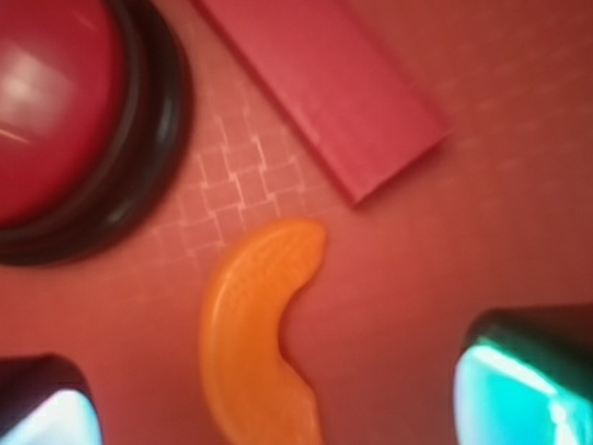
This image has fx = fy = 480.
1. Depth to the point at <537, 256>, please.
12.1 centimetres
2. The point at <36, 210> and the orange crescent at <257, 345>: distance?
6.1 centimetres
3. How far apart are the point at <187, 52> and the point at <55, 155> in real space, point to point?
5.1 centimetres
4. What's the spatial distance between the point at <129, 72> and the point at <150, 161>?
2.3 centimetres
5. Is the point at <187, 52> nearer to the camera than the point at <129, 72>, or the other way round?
the point at <129, 72>
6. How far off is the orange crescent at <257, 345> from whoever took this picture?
11.6 centimetres
